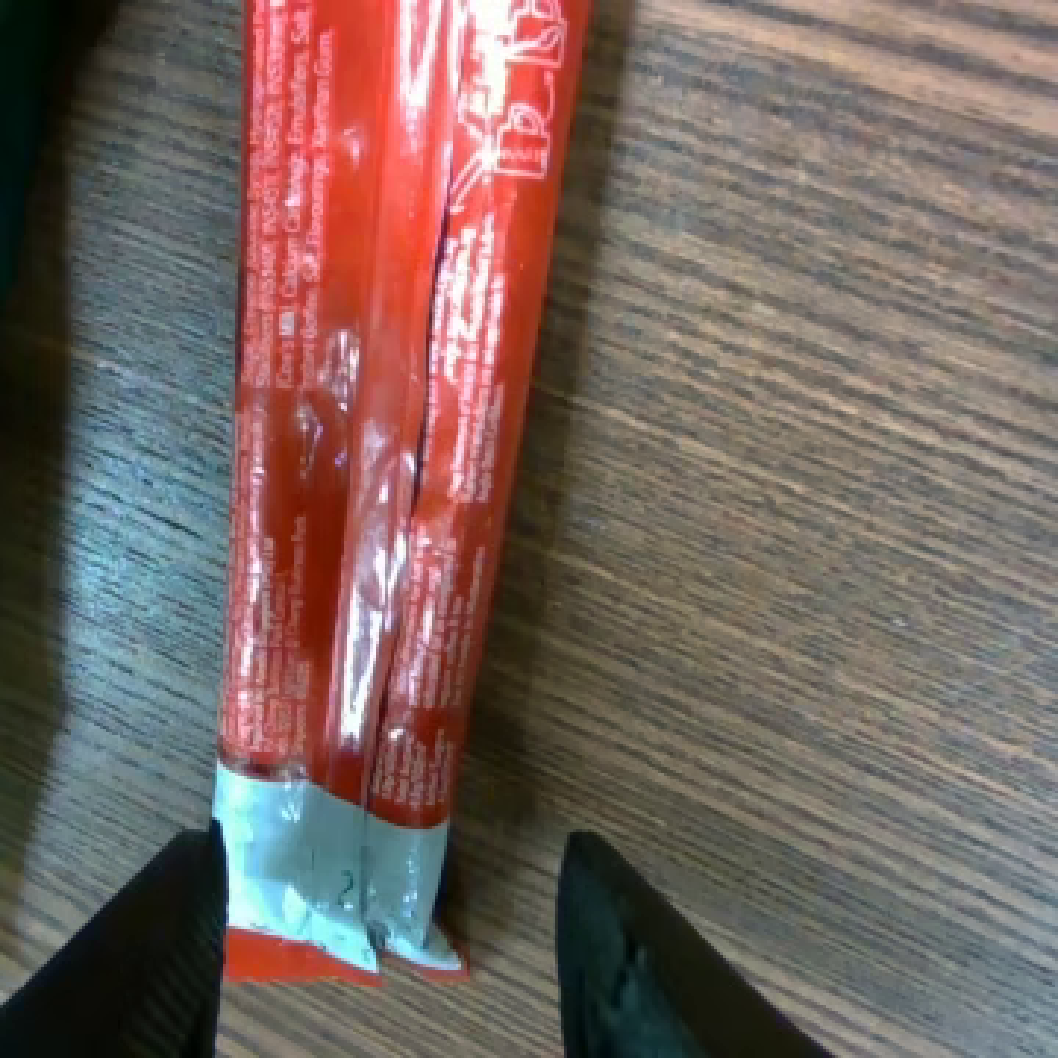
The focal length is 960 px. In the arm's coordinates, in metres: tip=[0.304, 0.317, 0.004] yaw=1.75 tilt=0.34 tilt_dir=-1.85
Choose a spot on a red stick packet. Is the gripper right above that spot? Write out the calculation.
Red stick packet: at (374, 442)
Spot straight below the gripper: (389, 875)
Error right in the picture ~ -0.002 m
Error up in the picture ~ 0.043 m
Picture right, in the arm's axes = (cos(yaw), sin(yaw)) = (cos(1.75), sin(1.75)) = (-0.178, 0.984)
Picture up, in the arm's axes = (-sin(yaw), cos(yaw)) = (-0.984, -0.178)
Move = error right * picture right + error up * picture up = -0.002 * (-0.178, 0.984) + 0.043 * (-0.984, -0.178) = (-0.042, -0.010) m
Goal = tip + move = (0.304, 0.317) + (-0.042, -0.010) = (0.262, 0.307) m
Distance to move = sqrt((-0.042)**2 + (-0.010)**2) = 0.043 m
Lined up (within 0.02 m)? 0.043 >= 0.02, so no
